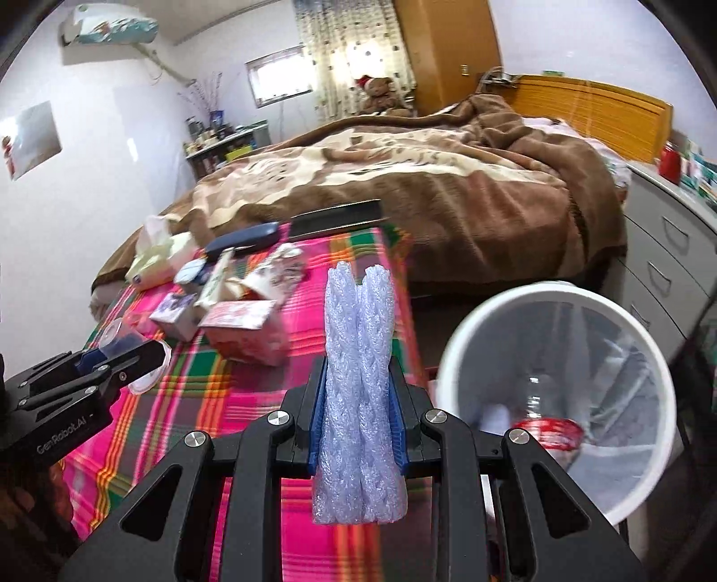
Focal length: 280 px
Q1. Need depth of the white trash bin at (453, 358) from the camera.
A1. 205mm.

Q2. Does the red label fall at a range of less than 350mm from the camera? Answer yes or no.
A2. Yes.

